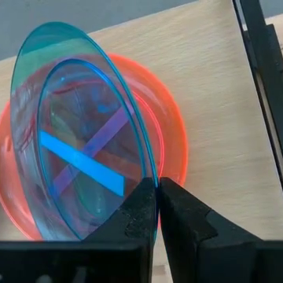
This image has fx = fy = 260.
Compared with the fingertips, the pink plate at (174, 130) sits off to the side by 20 millimeters right.
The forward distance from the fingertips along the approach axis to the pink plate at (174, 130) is 85 millimeters.
